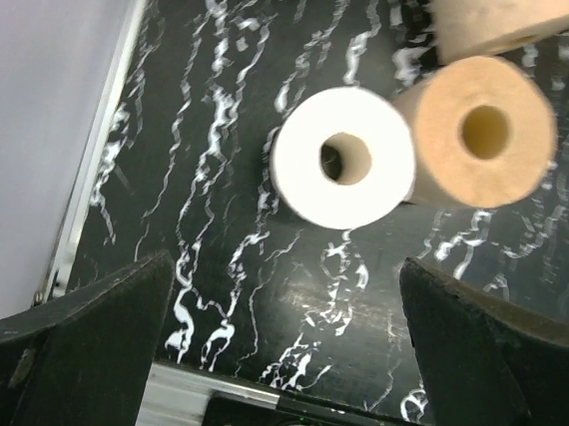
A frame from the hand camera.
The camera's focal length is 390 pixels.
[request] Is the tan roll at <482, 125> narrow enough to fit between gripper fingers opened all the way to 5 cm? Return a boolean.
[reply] false
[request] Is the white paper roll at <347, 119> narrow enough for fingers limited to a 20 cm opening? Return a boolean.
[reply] true
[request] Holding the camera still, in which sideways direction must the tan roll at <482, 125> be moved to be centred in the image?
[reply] left
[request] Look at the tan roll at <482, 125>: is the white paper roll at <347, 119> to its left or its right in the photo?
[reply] left
